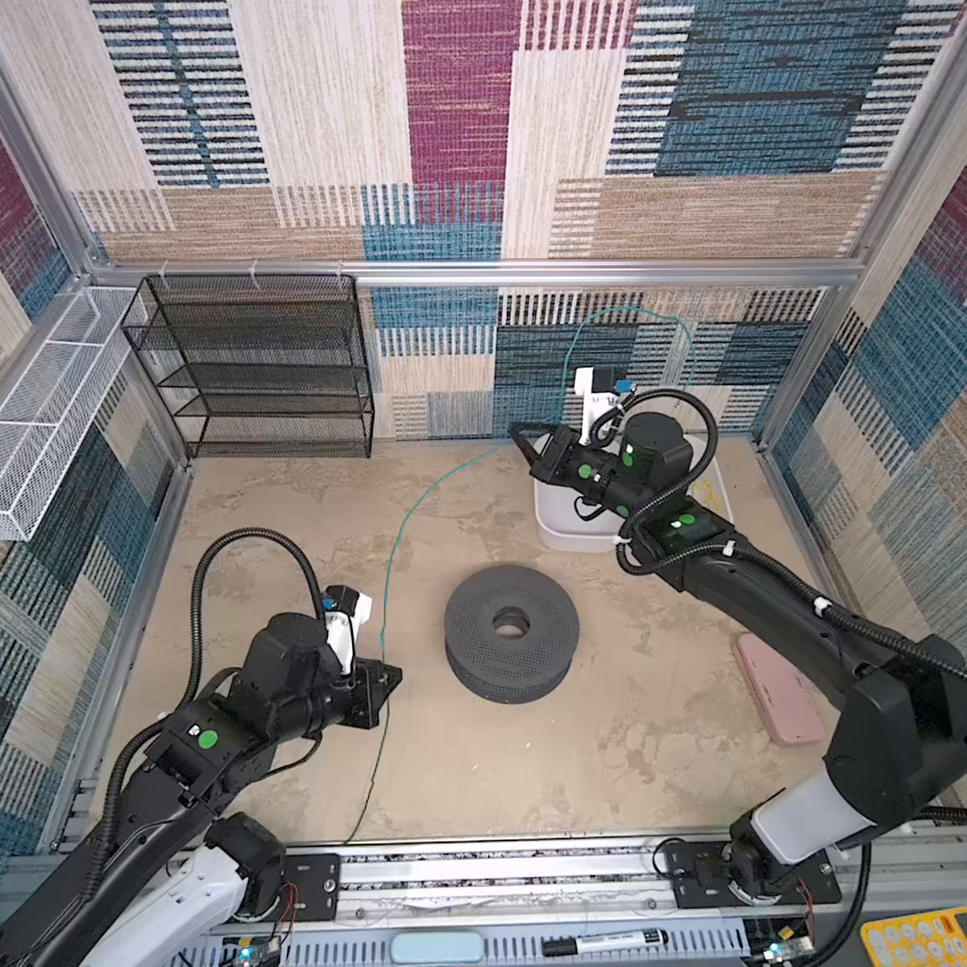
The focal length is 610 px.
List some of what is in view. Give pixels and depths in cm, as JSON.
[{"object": "black perforated cable spool", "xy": [531, 666], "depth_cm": 86.1}, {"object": "black wire mesh shelf", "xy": [242, 366], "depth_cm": 112.7}]
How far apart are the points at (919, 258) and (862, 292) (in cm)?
12.8
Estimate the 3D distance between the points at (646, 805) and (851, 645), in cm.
44.6
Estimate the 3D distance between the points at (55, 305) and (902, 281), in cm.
124.0
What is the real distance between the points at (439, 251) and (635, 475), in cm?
54.5
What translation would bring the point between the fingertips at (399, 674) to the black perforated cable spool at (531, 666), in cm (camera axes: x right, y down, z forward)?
17.5, 2.6, 12.8
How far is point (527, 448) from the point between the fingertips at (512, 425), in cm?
4.3
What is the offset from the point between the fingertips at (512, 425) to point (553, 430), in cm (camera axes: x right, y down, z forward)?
4.3, 1.2, -5.4
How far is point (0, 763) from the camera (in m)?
0.76
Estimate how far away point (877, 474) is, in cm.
96.5
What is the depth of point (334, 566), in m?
1.05
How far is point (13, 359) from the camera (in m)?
0.79
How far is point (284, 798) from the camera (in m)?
0.81
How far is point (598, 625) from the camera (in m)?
0.97
